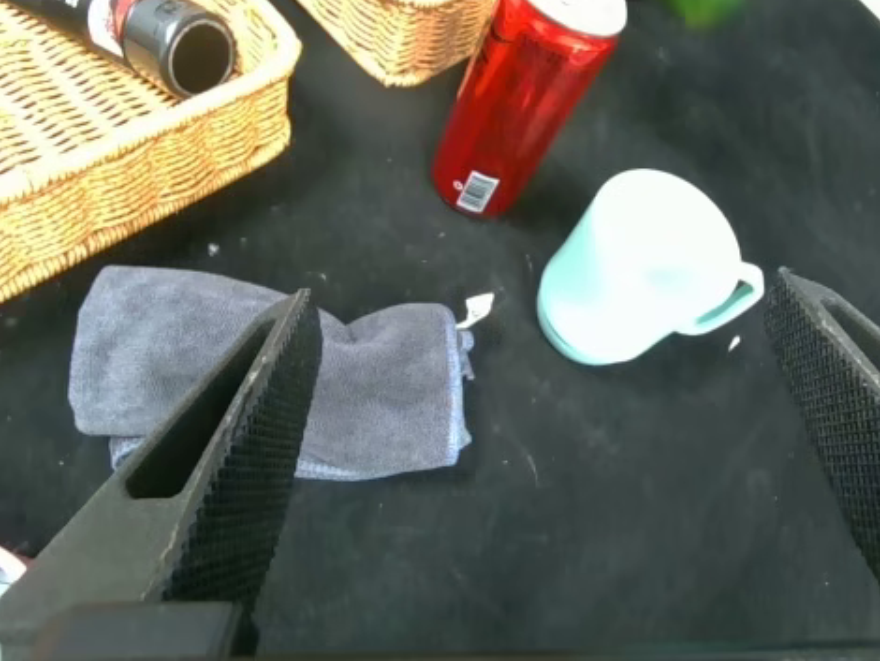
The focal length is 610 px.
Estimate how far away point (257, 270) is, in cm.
30.9
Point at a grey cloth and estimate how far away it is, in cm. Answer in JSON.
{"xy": [161, 317], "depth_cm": 24.2}
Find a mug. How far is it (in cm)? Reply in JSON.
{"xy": [648, 276], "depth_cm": 28.5}
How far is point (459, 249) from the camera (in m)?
0.355
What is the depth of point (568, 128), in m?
0.429
